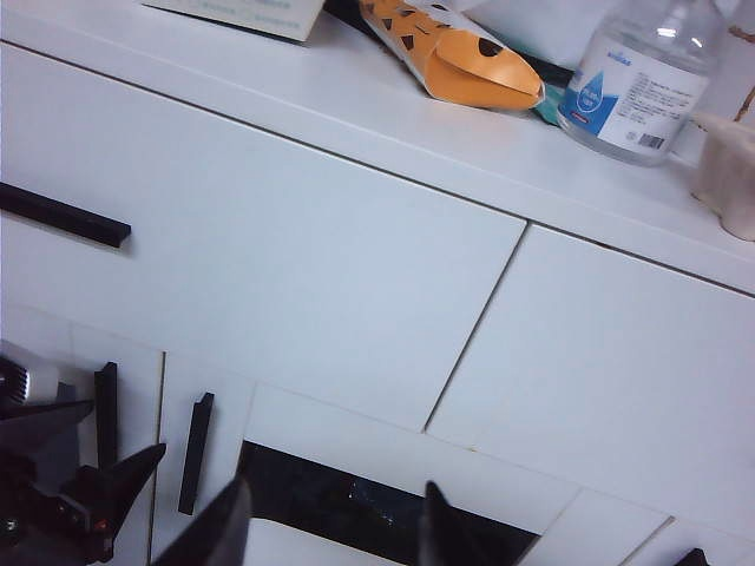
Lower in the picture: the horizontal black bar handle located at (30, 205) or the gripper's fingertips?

the gripper's fingertips

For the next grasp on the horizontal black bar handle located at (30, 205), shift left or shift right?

left

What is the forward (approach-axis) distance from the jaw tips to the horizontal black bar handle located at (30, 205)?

~23.5cm

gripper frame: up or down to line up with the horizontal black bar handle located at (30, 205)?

down

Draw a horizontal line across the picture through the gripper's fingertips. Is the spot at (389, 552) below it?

yes

